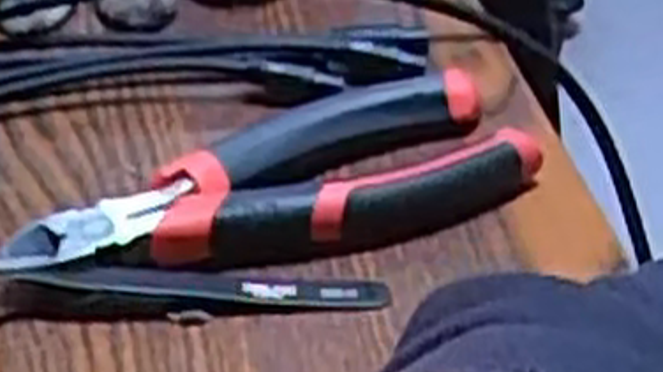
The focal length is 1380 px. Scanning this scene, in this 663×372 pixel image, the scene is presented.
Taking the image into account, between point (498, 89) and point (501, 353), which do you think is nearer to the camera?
point (501, 353)

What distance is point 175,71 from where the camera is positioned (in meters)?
0.475

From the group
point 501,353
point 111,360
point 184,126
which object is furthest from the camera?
point 184,126

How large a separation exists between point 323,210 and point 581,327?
0.520 ft

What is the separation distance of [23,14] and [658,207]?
1.284m

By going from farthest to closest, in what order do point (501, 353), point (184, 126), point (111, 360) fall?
point (184, 126)
point (111, 360)
point (501, 353)

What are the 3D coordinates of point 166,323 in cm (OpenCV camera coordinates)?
(-4.6, 3.8, 38.4)

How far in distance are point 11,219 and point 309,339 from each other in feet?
0.365

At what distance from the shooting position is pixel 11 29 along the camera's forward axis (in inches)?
19.31

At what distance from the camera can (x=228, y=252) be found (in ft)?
1.295

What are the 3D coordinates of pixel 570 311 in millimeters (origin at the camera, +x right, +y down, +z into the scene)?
(42, 22, 252)

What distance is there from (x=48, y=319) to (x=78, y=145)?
89 mm

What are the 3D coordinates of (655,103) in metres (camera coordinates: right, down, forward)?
(0.387, -0.101, 1.723)

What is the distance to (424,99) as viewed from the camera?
0.439m

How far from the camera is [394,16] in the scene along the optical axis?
472 mm

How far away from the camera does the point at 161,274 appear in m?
0.388

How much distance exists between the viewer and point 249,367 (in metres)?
0.370

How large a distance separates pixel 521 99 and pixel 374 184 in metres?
0.076

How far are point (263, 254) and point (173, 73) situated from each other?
0.105 meters

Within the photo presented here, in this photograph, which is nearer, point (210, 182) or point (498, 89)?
point (210, 182)

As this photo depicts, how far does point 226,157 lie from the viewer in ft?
1.371

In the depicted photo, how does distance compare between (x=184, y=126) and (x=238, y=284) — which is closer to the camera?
(x=238, y=284)

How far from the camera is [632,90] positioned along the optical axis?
1.725m
